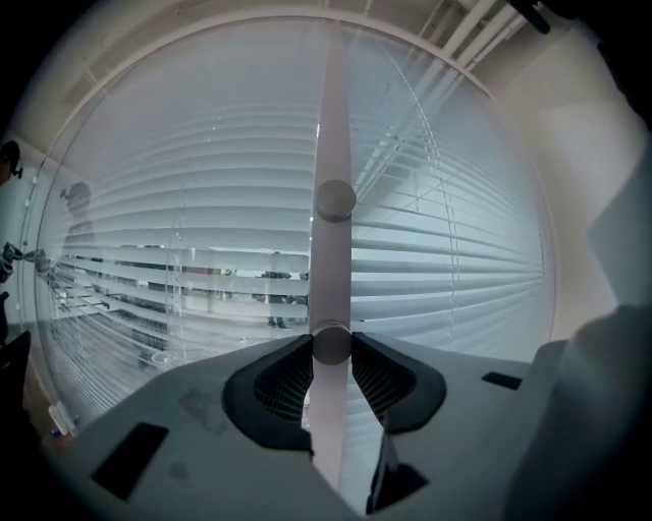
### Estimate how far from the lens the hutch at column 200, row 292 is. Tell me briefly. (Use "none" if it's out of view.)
none

### Does the photo show a pale frame post?
Yes.

### Depth check: which is nearer the camera, pixel column 424, row 315 or pixel column 291, row 192? Use a full sentence.
Comparing pixel column 424, row 315 and pixel column 291, row 192, the smaller distance from the camera belongs to pixel column 291, row 192.

